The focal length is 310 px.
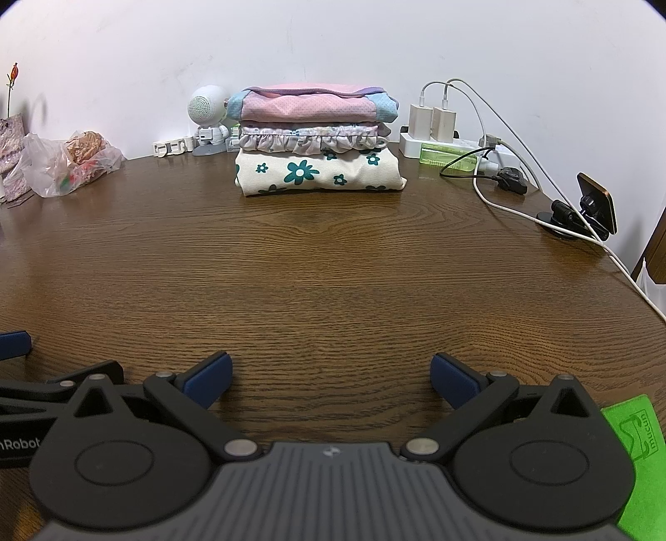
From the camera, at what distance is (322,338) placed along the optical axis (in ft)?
0.578

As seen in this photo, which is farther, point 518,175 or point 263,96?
point 518,175

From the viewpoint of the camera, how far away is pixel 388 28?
41.1 cm

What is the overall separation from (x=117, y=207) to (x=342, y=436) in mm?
404

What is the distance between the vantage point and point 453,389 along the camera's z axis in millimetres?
111

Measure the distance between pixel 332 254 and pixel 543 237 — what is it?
0.232 meters

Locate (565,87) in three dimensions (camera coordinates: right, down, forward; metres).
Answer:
(0.485, -0.409, 0.414)

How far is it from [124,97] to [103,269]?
52.8 cm

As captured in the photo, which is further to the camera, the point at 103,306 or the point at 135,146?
the point at 135,146

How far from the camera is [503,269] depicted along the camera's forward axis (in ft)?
0.761

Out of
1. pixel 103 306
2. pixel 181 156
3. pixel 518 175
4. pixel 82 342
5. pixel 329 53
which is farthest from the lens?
pixel 181 156

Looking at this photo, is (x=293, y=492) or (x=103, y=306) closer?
(x=293, y=492)

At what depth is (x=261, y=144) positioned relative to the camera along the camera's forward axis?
0.298m

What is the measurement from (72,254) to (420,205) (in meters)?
0.389

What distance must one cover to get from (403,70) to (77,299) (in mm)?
590

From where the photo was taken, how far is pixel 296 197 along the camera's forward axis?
0.332 metres

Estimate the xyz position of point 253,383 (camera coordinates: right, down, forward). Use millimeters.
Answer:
(-42, 52, 150)

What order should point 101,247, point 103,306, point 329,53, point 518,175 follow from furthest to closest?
point 329,53 > point 518,175 > point 101,247 > point 103,306

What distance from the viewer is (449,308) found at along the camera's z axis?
0.196 meters

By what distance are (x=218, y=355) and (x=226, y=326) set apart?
0.060m

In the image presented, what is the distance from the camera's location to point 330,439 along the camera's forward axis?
12.7 cm

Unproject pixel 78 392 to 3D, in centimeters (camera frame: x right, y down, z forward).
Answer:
(-7.2, 3.1, 6.1)

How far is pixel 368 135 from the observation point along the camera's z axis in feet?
0.956
